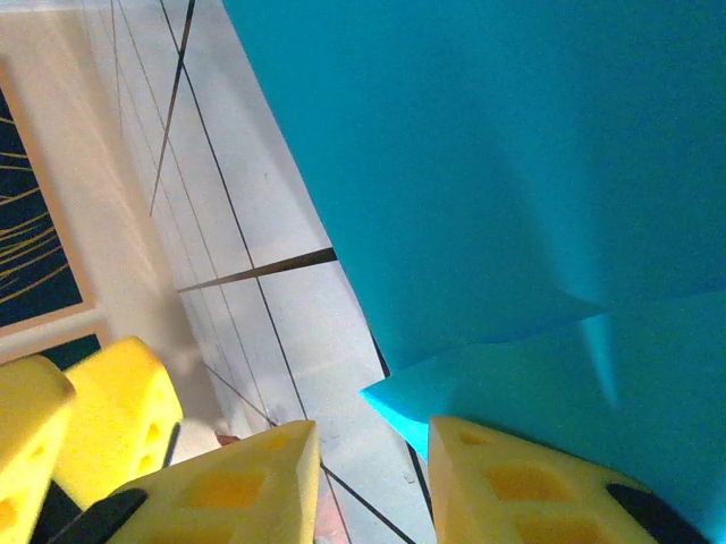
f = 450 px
Point (67, 180) has a depth from the camera of 58 centimeters.
In terms of distance to the camera, between point (442, 394) and point (629, 332) the larger belongs to point (442, 394).
For point (331, 441) versus point (343, 66), the deeper object is point (331, 441).
Ranking point (680, 295) and point (453, 228) by depth, the farther comes out as point (453, 228).
Going straight from point (680, 295) to point (67, 180) covers 69 centimeters.
